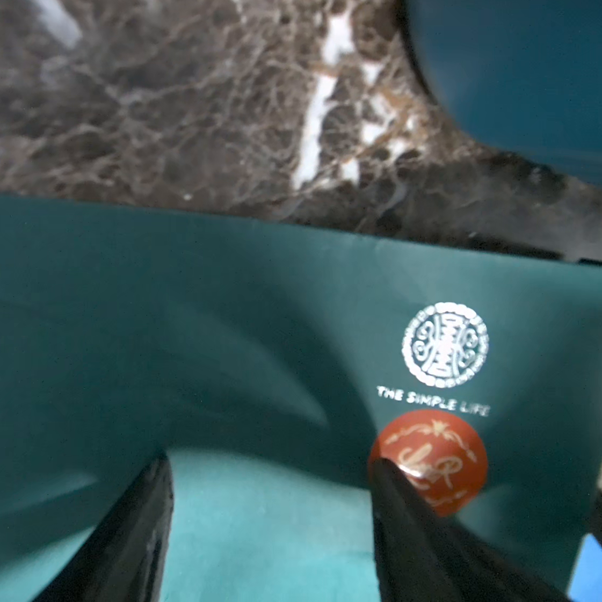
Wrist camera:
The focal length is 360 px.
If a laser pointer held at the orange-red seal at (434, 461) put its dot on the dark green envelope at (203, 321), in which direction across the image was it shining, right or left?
Left
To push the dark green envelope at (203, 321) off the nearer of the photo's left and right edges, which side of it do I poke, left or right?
Right
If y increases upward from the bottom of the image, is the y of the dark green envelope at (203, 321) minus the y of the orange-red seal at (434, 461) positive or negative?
Positive
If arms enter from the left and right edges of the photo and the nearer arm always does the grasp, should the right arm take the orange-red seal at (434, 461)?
Yes
